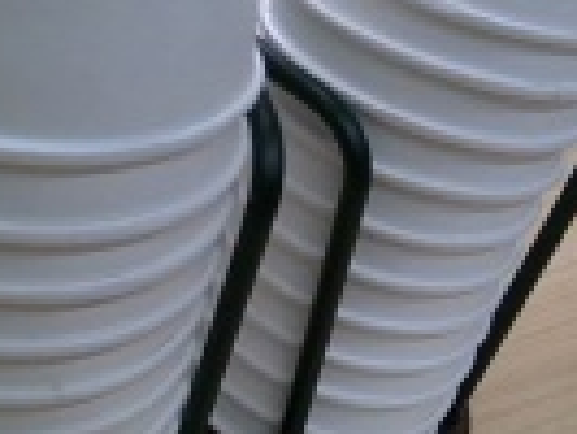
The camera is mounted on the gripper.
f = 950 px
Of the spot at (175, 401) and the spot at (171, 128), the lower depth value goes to the spot at (171, 128).
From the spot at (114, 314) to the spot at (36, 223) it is 28 mm.
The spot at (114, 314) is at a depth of 174 mm.
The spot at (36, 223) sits 154 mm from the camera.
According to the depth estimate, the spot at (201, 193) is 171 mm from the camera.
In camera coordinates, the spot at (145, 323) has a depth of 179 mm.
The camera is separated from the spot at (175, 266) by 175 mm.
